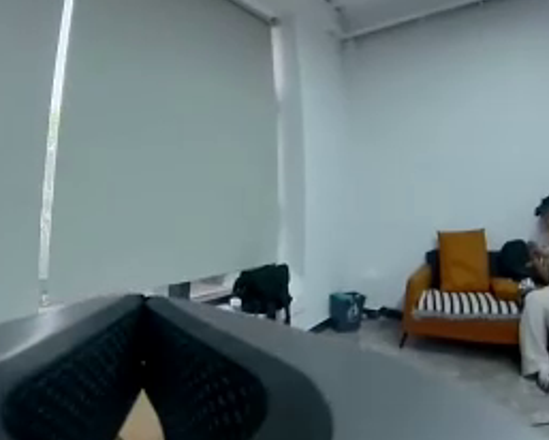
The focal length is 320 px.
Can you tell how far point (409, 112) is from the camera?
About 2.97 m from the camera.

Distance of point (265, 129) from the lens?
Estimated at 2.36 m.

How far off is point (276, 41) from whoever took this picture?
Around 2.44 m.

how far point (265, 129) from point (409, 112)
~1.48 m

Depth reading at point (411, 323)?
I'd say 2.47 m.

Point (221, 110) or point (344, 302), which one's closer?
Point (221, 110) is nearer the lens.

